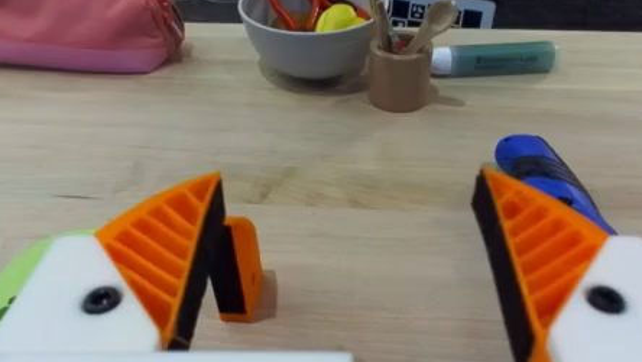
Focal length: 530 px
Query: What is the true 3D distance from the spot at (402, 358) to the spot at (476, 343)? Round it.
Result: About 0.05 metres
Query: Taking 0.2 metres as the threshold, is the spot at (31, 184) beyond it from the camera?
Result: Yes
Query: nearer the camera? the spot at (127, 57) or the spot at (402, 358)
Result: The spot at (402, 358)
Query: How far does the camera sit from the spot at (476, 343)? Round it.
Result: About 0.32 metres
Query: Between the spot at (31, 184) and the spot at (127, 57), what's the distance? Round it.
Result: About 0.18 metres
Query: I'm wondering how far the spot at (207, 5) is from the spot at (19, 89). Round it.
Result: About 2.55 metres
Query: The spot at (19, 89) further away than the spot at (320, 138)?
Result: Yes
